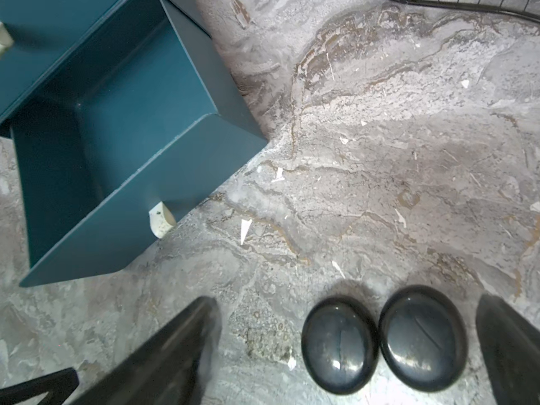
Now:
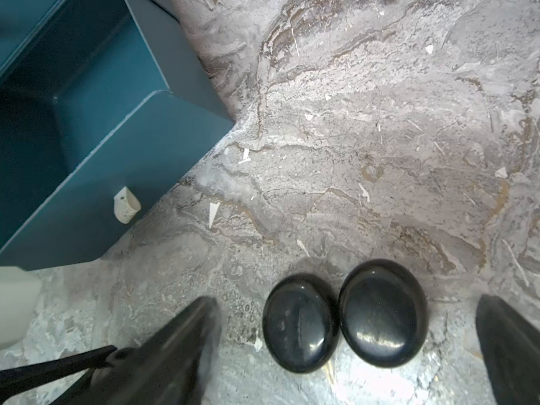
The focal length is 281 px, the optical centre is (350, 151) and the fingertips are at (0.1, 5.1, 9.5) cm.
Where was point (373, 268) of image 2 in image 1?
[411, 294]
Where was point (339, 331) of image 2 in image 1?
[379, 355]
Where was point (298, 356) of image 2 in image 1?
[340, 378]
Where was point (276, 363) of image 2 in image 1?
[313, 383]
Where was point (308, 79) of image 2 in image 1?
[344, 104]
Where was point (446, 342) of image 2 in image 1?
[483, 368]
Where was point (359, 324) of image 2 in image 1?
[402, 349]
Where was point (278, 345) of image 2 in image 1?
[319, 366]
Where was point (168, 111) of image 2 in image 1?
[214, 133]
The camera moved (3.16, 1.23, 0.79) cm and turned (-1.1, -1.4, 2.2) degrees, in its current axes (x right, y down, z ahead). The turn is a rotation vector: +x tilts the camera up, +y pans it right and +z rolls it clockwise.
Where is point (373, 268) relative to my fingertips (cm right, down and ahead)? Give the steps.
Match in image 1: (411, 294)
Lens distortion: small
Corrected for the turn = (411, 294) rotated by (1.1, 1.4, -2.2) degrees = (423, 286)
Parallax in x = 423 - 373 = 50 px
Pixels from centre = 423 - 350 = 73 px
Depth = (focal length * move right - pixels from centre * move ahead) / parallax = (281 * 3.16 - 73 * 0.79) / 50 = (887.96 - 57.67) / 50 = 830.29 / 50 = 16.6 cm
Right of the camera: about 1.3 cm
Down from the camera: about 6.5 cm
Offset = (right, down, depth) - fingertips = (1.3, 6.5, 16.6) - (0.1, 5.1, 9.5) = (1.2, 1.4, 7.1) cm
Would closing now pinch that exact spot? no
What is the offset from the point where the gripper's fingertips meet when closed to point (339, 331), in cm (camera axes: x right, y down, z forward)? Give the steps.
Match in image 1: (379, 355)
Lens distortion: small
Corrected for the turn = (379, 355) rotated by (1.1, 1.4, -2.2) degrees = (393, 346)
Parallax in x = 393 - 339 = 54 px
Pixels from centre = 393 - 350 = 43 px
Depth = (focal length * move right - pixels from centre * move ahead) / parallax = (281 * 3.16 - 43 * 0.79) / 54 = (887.96 - 33.97) / 54 = 853.99 / 54 = 15.8 cm
Right of the camera: about -0.6 cm
Down from the camera: about 9.5 cm
Offset = (right, down, depth) - fingertips = (-0.6, 9.5, 15.8) - (0.1, 5.1, 9.5) = (-0.7, 4.4, 6.3) cm
Would closing now pinch that exact spot? no
